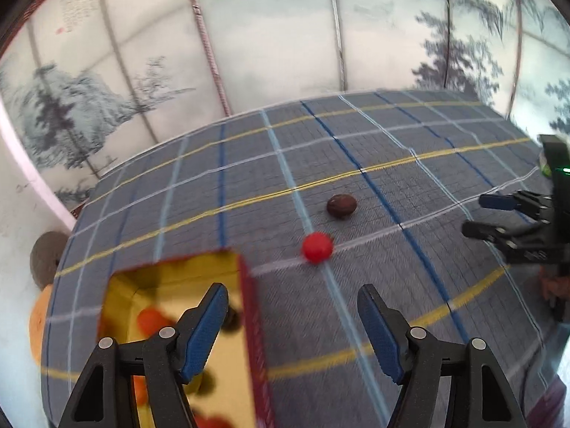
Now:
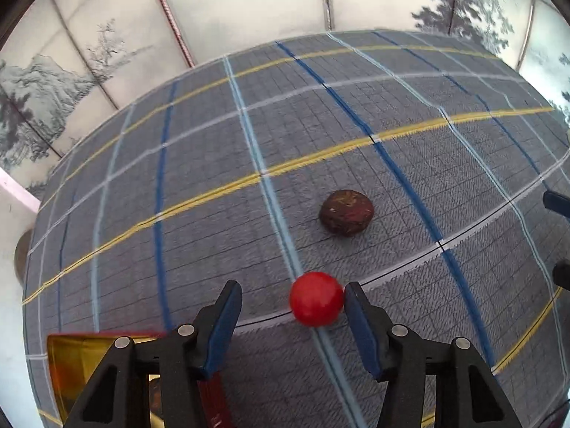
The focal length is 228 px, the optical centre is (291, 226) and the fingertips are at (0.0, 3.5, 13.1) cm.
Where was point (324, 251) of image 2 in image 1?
[328, 227]
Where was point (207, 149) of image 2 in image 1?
[256, 173]
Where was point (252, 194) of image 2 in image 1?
[286, 199]
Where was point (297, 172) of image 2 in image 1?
[314, 188]
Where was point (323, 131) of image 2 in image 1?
[331, 166]
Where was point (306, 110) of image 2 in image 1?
[320, 153]
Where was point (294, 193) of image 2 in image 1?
[312, 199]
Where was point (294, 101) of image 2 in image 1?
[313, 147]
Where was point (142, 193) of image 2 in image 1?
[205, 196]
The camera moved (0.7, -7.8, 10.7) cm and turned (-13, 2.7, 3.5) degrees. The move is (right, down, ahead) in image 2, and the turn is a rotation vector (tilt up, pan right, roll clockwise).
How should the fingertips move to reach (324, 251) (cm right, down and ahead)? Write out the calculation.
Match in image 1: (328, 227)
Lens distortion: small
Corrected for the turn = (328, 227) rotated by (13, -2.7, -3.5) degrees = (316, 173)
Shift in y = 173 − 251 = -78 px
Pixels from centre = 173 − 226 = -53 px
Depth = (focal length × move down − pixels from centre × move ahead) / shift = (228 × (-7.8) − (-53) × 10.7) / (-78) = (-1778.4 − (-567.1)) / (-78) = -1211.3 / (-78) = 15.5 cm
Right of the camera = (x − centre x) × depth / focal length = (324 − 291) × 15.5 / 228 = 2.2 cm
Down from the camera = (y − centre y) × depth / focal length = (251 − 226) × 15.5 / 228 = 1.7 cm
Offset = (right, down, depth) − fingertips = (2.2, 1.7, 15.5) − (0.0, 3.5, 13.1) = (2.2, -1.8, 2.4) cm
If I closed now, would that point be between the fingertips? no
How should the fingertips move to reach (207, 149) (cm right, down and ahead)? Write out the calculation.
Match in image 1: (256, 173)
Lens distortion: too large to triangulate
Depth by eye ≈ 21.2 cm
Right of the camera ≈ -8.5 cm
Down from the camera ≈ -7.8 cm
Offset = (right, down, depth) − fingertips = (-8.5, -7.8, 21.2) − (0.0, 3.5, 13.1) = (-8.5, -11.3, 8.1) cm
If I closed now, would that point be between the fingertips? no
